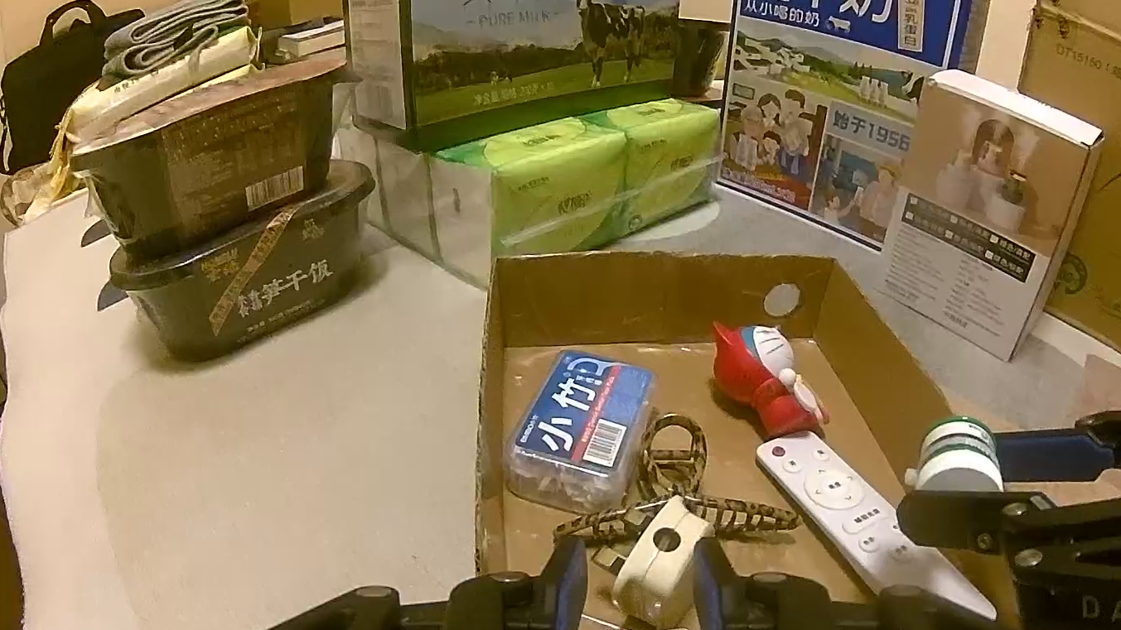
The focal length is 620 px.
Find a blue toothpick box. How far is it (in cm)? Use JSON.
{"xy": [580, 430], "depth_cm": 27.6}
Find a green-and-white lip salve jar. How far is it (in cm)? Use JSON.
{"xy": [959, 455], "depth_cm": 17.9}
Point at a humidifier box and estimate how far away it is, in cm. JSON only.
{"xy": [983, 199], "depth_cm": 37.1}
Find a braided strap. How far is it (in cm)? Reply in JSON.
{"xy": [750, 516], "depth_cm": 27.5}
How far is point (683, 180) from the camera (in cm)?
51.8
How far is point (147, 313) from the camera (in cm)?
30.9
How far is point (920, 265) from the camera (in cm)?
43.4
